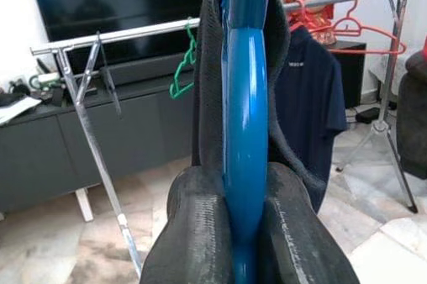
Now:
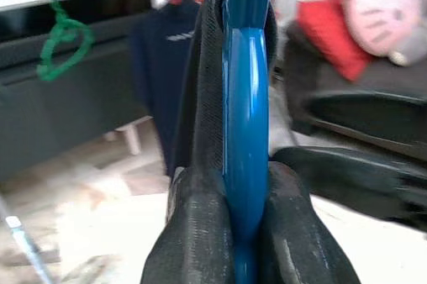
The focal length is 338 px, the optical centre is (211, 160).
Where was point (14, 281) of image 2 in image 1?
[112, 272]
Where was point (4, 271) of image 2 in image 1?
[105, 262]
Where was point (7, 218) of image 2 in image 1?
[119, 215]
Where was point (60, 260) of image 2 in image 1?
hidden
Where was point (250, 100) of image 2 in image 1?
moved
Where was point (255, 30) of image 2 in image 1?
on the gripper
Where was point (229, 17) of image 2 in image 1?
on the gripper
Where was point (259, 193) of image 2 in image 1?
on the gripper
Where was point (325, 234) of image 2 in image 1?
on the gripper
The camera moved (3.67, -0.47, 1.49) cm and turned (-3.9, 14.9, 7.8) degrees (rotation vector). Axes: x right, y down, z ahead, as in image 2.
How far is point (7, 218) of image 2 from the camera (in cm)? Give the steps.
In image 1: (119, 215)
Lens distortion: small
Without the rotation = (119, 215) rotated by (3.9, -14.9, -7.8) degrees = (25, 216)
Parallax in x = 25 − 7 = 18 px
Pixels from centre = 25 − 211 = -186 px
Depth = (focal length × move right − pixels from centre × move ahead) / parallax = (338 × 3.67 − (-186) × 1.49) / 18 = (1240.46 − (-277.14)) / 18 = 1517.6 / 18 = 84.3 cm
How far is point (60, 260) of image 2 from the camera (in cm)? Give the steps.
In image 1: hidden, so can't triangulate
Depth ≈ 113.3 cm
